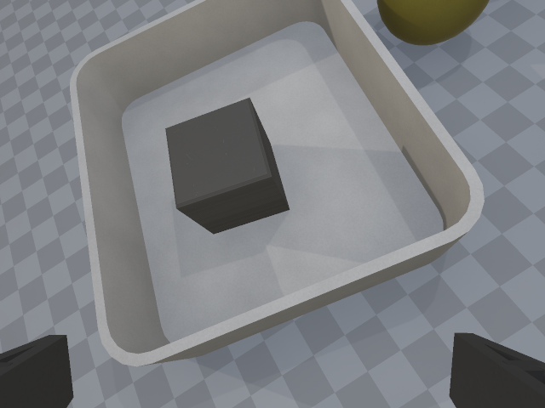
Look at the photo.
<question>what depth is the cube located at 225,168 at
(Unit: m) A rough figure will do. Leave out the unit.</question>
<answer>0.14</answer>
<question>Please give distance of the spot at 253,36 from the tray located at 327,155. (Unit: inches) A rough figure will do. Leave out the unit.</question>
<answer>4</answer>
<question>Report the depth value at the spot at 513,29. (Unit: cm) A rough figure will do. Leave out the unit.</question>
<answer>19</answer>
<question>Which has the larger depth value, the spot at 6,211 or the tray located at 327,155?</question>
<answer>spot at 6,211</answer>
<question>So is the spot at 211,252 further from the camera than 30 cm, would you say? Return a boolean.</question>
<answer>False</answer>
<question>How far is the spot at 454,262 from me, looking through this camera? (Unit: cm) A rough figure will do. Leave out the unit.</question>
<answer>15</answer>
